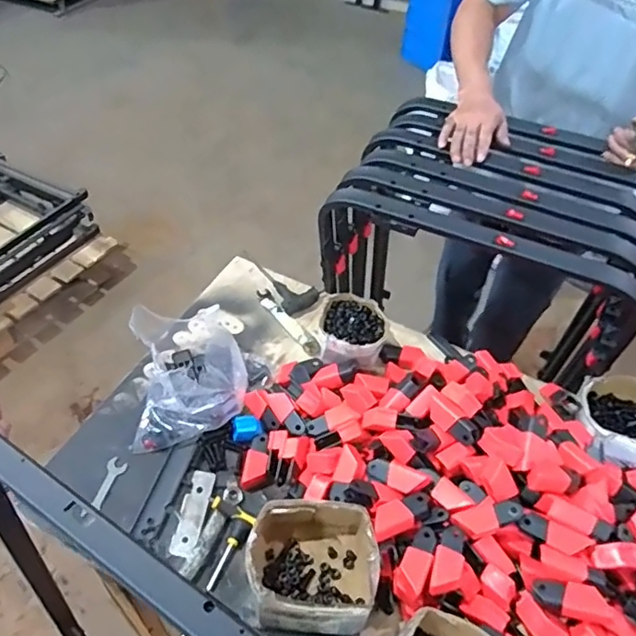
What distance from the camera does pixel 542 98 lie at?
1168 mm

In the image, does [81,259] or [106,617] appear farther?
[81,259]

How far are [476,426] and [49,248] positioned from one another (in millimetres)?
1736

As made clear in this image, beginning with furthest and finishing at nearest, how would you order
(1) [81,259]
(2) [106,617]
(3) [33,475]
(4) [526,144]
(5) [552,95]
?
(1) [81,259] > (2) [106,617] > (5) [552,95] > (4) [526,144] > (3) [33,475]

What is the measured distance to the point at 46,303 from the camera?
6.746 ft

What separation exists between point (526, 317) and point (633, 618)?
1000 millimetres

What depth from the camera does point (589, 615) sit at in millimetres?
683

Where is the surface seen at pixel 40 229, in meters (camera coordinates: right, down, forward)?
(-1.008, -0.321, 1.984)

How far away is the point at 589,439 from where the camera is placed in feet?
2.864

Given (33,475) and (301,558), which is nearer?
(33,475)

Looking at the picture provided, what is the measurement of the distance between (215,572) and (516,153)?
2.674 ft

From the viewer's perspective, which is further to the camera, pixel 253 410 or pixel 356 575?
pixel 253 410

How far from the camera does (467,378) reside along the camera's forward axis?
916 millimetres

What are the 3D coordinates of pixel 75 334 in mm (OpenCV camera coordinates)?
(-871, 60, 1963)

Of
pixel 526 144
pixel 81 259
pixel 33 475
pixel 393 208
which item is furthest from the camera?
pixel 81 259

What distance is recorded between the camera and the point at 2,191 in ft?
7.175

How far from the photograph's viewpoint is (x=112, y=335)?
1.980 metres

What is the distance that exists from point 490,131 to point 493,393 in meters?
0.442

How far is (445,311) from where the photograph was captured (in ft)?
6.080

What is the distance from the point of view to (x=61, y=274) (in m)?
1.995

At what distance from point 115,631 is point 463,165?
1365mm

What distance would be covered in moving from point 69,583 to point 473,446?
3.884 ft

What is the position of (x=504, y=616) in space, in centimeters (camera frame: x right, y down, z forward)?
(23.2, 37.2, 70.9)
